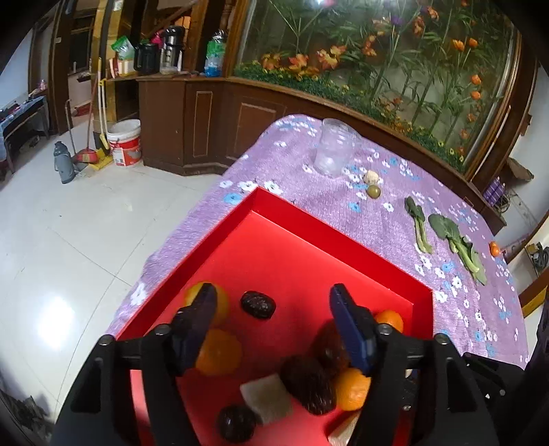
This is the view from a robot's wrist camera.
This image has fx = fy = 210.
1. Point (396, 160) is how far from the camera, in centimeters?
Point (396, 160) sits about 51.1 cm away.
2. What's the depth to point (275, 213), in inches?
It's roughly 8.6 in from the lens.
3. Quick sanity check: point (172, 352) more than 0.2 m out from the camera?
Nope
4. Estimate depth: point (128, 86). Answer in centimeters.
Somewhere near 113.4 cm.
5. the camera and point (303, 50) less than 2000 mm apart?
Yep
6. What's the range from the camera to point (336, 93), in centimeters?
About 102.4 cm from the camera.
